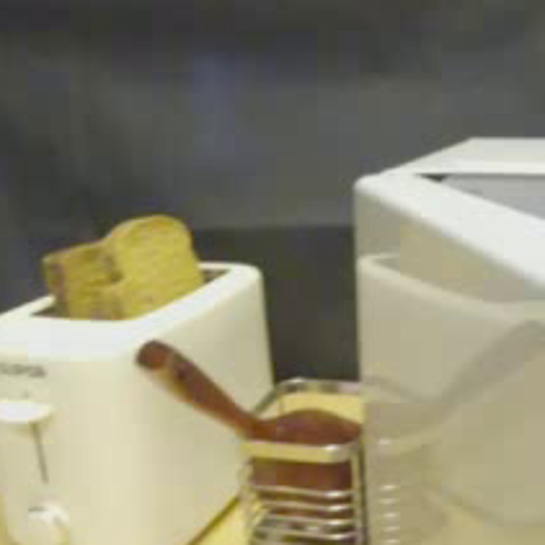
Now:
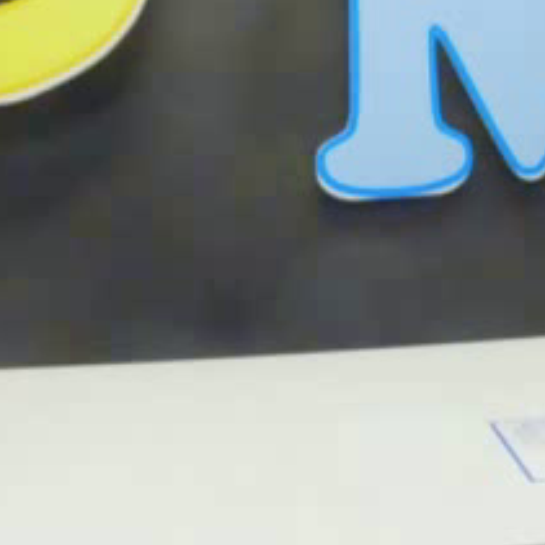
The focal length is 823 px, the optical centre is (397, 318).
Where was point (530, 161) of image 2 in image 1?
out of view
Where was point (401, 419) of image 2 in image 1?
out of view
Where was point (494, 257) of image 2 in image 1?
out of view
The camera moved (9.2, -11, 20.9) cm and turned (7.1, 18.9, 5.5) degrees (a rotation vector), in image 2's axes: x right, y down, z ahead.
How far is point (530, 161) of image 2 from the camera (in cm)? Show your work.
In image 1: out of view, so can't triangulate
Estimated depth ~ 60.6 cm
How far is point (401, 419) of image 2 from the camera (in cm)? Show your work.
In image 1: out of view, so can't triangulate
Estimated depth ~ 31.0 cm
